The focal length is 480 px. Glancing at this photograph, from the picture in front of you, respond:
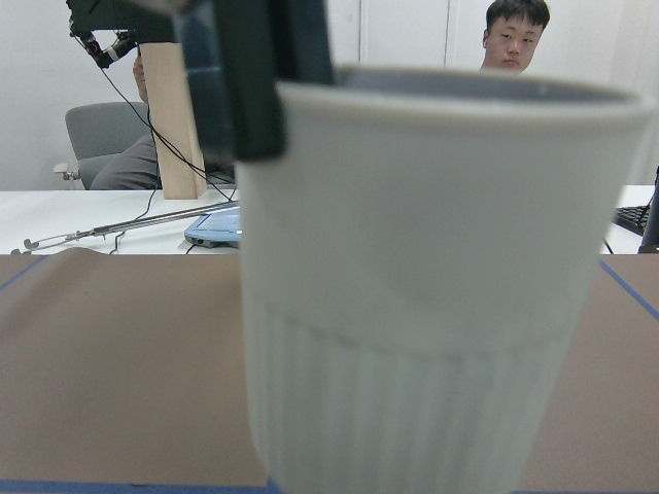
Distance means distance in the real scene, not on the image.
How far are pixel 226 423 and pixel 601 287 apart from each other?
0.475m

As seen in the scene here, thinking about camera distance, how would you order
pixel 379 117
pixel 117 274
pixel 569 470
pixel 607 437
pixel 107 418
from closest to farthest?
pixel 379 117 < pixel 569 470 < pixel 607 437 < pixel 107 418 < pixel 117 274

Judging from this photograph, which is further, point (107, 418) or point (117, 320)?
point (117, 320)

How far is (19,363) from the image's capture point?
466 mm

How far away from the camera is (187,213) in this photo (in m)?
1.075

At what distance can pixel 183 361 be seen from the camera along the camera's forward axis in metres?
0.465

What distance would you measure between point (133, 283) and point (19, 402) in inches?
8.69

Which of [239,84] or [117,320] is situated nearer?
[239,84]

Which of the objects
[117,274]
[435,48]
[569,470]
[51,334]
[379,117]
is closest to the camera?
[379,117]

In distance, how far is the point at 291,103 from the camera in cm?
13.2

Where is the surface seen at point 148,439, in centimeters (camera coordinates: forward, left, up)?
(37.3, 14.3, -15.3)

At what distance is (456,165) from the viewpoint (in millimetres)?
127

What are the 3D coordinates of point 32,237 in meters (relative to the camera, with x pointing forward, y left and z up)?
(1.044, 0.655, 0.018)

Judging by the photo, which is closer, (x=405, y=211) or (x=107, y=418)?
(x=405, y=211)

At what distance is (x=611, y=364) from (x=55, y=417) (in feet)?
1.639

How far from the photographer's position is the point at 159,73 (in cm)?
117.4

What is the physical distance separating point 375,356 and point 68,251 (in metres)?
0.688

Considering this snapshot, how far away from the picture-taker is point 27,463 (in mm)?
353

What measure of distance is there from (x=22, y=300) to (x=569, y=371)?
0.618m

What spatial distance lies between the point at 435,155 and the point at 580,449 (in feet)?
1.093

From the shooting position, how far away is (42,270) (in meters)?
0.659

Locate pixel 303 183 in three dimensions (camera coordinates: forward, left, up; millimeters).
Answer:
(140, 8, 18)

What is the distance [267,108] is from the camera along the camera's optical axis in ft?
0.445
